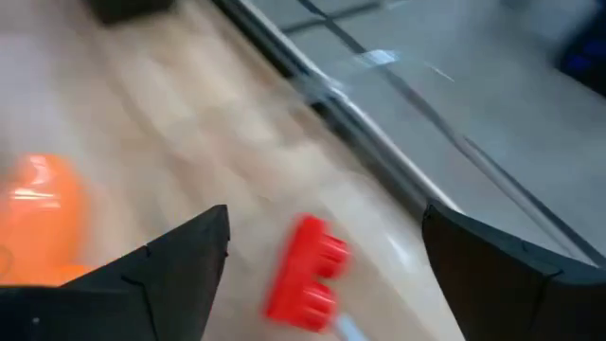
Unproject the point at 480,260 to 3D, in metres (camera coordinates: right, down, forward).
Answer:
(0.044, 0.023, 0.075)

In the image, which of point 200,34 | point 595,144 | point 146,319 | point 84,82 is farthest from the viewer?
point 595,144

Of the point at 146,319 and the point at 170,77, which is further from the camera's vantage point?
the point at 170,77

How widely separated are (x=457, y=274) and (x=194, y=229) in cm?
7.3

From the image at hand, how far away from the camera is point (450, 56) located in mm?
1872

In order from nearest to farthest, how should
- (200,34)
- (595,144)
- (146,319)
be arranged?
(146,319)
(200,34)
(595,144)

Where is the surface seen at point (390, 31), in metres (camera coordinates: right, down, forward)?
(0.558, -0.852, 1.923)

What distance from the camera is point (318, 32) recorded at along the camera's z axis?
5.979 ft

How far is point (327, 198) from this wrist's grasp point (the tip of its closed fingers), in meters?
0.14

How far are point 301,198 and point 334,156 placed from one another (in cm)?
5.1

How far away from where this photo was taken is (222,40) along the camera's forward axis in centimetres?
32.6

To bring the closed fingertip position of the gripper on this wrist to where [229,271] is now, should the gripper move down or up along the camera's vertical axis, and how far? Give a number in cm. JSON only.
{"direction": "down", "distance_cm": 5.1}

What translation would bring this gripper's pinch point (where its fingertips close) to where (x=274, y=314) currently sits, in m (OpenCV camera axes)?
(-0.025, 0.060, 0.057)

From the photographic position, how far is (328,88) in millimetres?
291

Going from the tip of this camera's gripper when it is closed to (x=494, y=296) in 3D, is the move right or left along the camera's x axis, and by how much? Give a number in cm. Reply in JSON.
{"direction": "right", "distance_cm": 3.4}

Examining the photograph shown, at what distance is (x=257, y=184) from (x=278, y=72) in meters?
0.13

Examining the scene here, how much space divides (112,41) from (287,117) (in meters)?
0.19

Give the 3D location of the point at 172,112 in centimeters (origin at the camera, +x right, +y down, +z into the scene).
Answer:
(-11.3, -4.8, 26.8)

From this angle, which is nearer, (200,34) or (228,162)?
(228,162)

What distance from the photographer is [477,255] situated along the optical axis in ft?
0.25

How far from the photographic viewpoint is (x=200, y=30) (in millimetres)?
329

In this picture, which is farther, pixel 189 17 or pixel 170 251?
pixel 189 17

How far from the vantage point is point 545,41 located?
2.08m

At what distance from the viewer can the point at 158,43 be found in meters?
0.31

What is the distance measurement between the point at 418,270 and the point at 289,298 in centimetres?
10.9

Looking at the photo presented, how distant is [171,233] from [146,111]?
21.9 centimetres

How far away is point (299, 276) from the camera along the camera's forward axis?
6.89 inches
